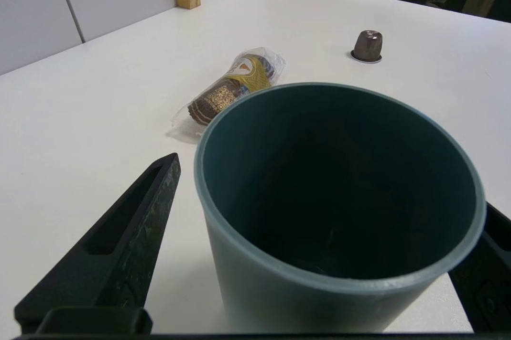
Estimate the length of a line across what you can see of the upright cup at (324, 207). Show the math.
True size ~ 6.1 cm
Edge pixels: (202, 207), (485, 207)
Size in the image = 485 - 202 = 283 px
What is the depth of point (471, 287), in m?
0.08
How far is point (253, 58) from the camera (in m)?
0.27
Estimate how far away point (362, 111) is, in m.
0.10
